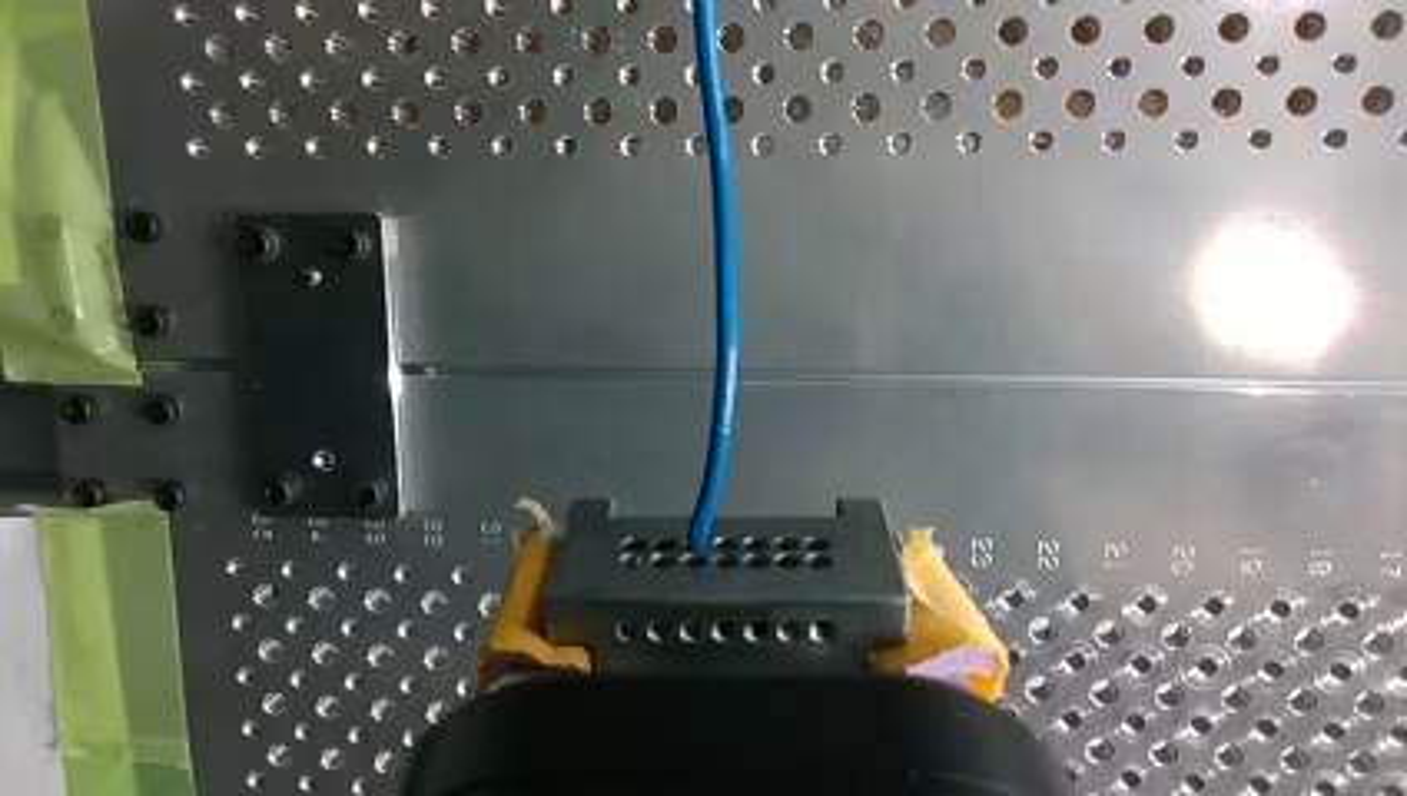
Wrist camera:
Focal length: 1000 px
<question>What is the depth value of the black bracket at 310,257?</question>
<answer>about 31.8cm</answer>
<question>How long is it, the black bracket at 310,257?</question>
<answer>about 9.7cm</answer>
